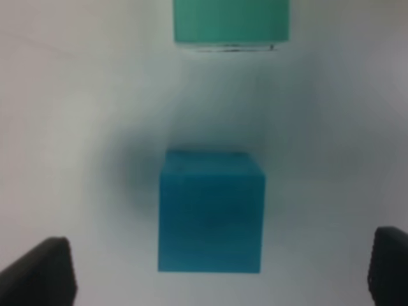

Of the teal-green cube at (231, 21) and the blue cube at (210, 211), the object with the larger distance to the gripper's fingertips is the teal-green cube.
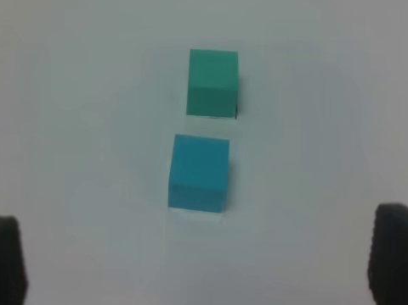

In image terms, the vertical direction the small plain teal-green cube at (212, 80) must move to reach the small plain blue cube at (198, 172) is down.
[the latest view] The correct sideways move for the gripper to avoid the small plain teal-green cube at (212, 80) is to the left.
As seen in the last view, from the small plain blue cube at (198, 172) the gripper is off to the left.
